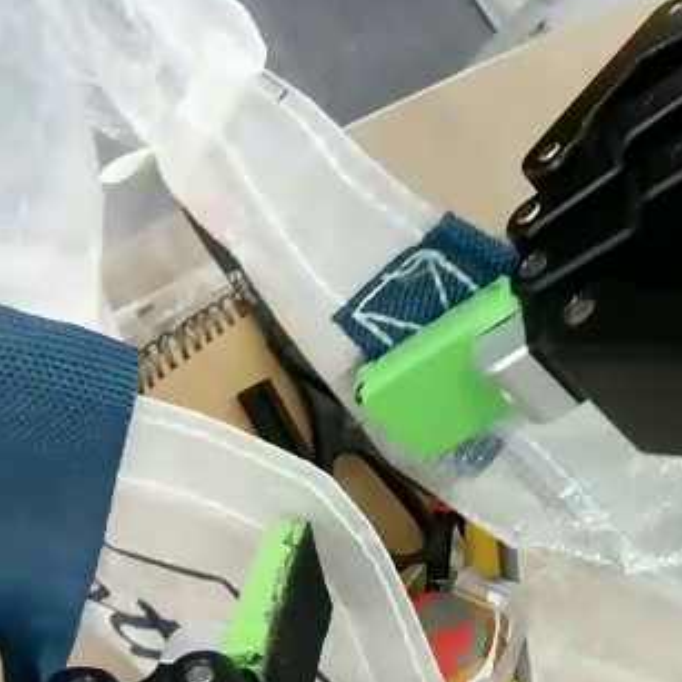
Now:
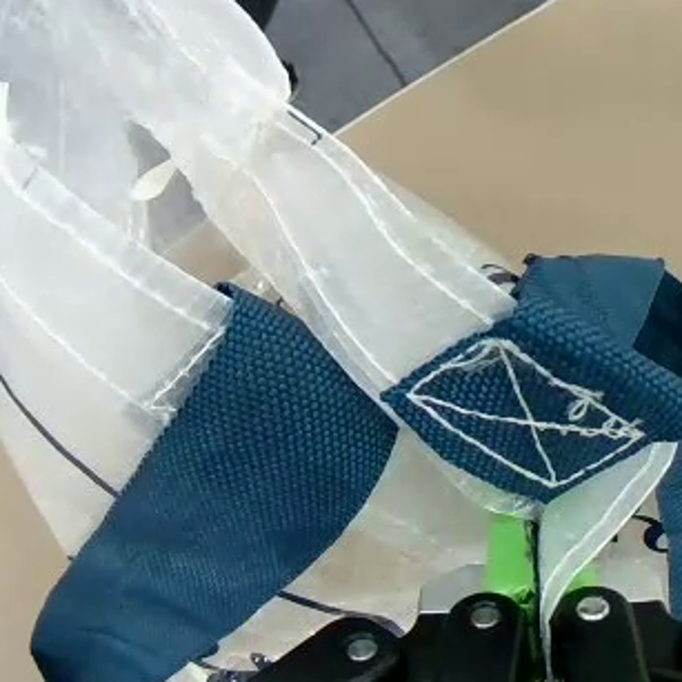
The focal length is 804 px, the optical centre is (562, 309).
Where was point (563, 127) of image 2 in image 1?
[471, 184]
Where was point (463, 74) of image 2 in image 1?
[384, 127]
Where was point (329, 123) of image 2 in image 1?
hidden
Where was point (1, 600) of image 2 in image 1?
out of view
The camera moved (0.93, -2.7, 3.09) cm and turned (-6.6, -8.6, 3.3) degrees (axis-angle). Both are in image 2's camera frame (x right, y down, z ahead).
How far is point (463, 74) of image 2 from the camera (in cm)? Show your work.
Match in image 1: (384, 127)
Lens distortion: too large to triangulate
Estimated depth ~ 40.0 cm
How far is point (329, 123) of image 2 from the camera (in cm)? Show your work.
Match in image 1: hidden, so can't triangulate
Estimated depth ~ 133.6 cm
